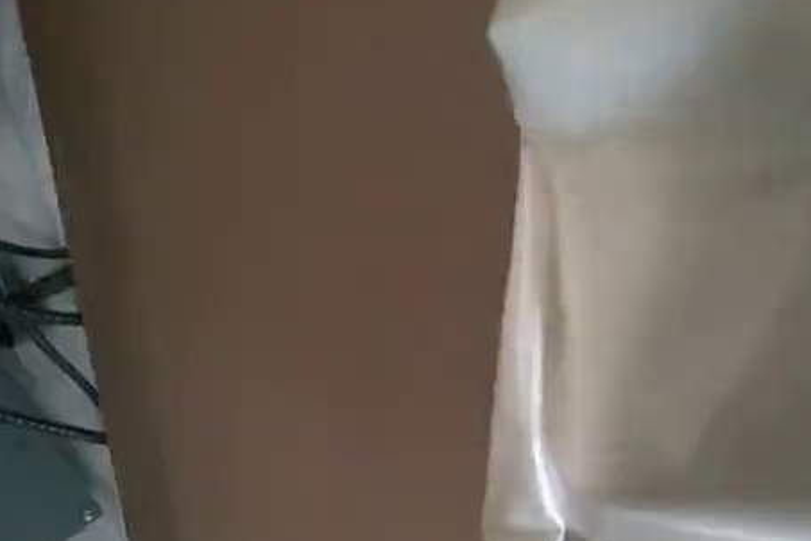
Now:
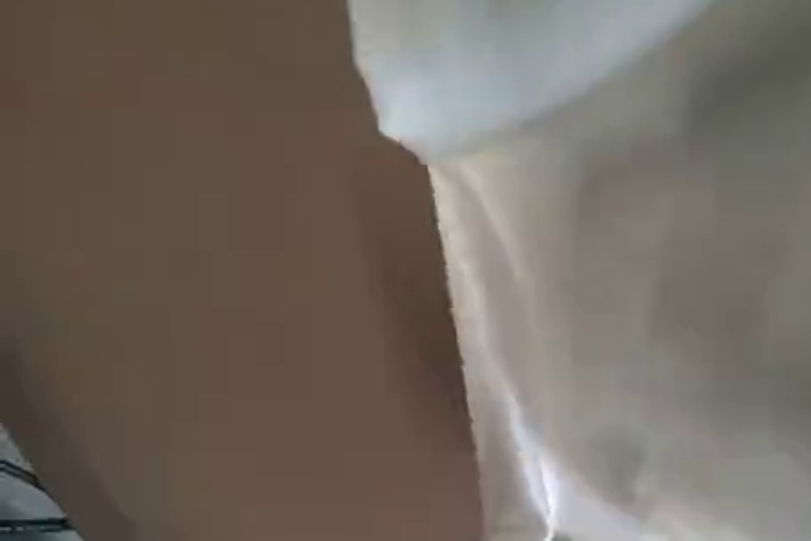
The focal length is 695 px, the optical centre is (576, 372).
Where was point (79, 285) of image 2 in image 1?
[212, 247]
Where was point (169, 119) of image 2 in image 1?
[353, 146]
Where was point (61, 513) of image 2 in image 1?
[101, 427]
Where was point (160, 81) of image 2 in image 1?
[359, 116]
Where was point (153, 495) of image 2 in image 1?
[195, 438]
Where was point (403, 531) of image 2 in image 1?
[415, 537]
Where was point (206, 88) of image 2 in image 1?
[396, 134]
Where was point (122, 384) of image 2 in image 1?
[212, 337]
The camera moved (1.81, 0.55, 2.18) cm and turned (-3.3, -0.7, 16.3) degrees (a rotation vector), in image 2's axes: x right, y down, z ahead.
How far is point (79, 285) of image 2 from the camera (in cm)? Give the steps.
Match in image 1: (212, 247)
Lens distortion: small
Corrected for the turn = (212, 247) rotated by (3.3, 0.7, -16.3) degrees = (194, 313)
Parallax in x = 194 - 79 = 115 px
Pixels from centre = 194 - 576 = -382 px
Depth = (focal length * move right - pixels from centre * move ahead) / parallax = (695 * 1.81 - (-382) * 2.18) / 115 = (1257.95 - (-832.76)) / 115 = 2090.71 / 115 = 18.2 cm
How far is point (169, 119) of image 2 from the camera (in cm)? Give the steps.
Match in image 1: (353, 146)
Lens distortion: small
Corrected for the turn = (353, 146) rotated by (3.3, 0.7, -16.3) degrees = (298, 175)
Parallax in x = 298 - 169 = 129 px
Pixels from centre = 298 - 576 = -278 px
Depth = (focal length * move right - pixels from centre * move ahead) / parallax = (695 * 1.81 - (-278) * 2.18) / 129 = (1257.95 - (-606.04)) / 129 = 1863.99 / 129 = 14.4 cm
